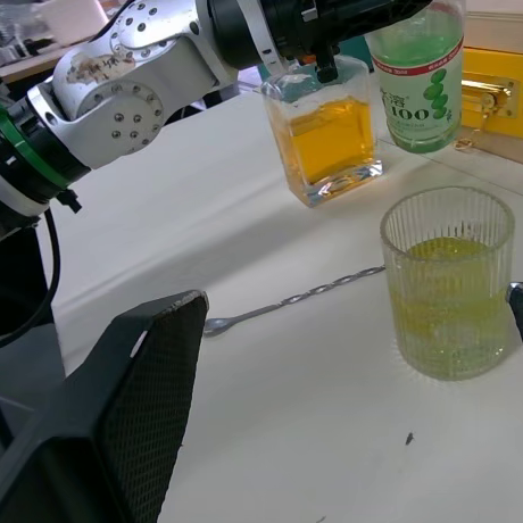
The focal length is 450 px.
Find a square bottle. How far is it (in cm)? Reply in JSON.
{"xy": [326, 130], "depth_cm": 41.6}
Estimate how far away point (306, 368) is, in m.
0.293
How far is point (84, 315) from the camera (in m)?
0.384
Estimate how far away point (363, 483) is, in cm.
22.8
